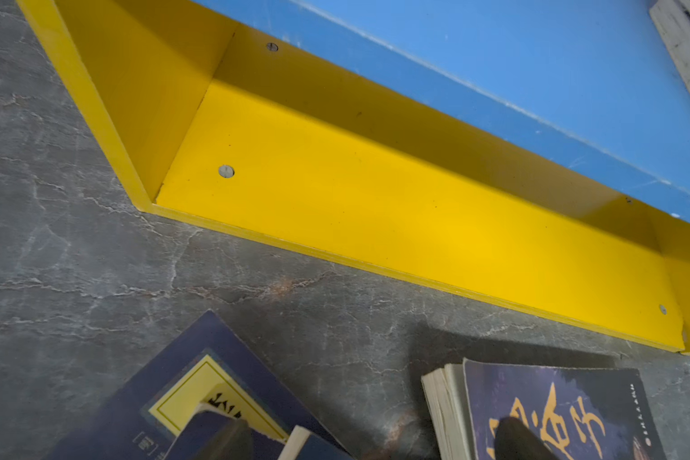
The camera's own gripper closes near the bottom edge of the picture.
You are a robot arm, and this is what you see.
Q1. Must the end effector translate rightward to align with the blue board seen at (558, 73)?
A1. Yes.

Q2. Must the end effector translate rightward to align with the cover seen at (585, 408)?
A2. Yes.

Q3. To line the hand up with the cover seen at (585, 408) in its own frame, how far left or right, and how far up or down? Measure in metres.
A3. You'd move 0.160 metres right and 0.098 metres down.

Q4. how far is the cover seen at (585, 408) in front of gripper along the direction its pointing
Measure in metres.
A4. Approximately 0.090 metres.

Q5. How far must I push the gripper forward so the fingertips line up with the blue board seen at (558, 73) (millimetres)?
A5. Roughly 83 millimetres ahead of the tips.

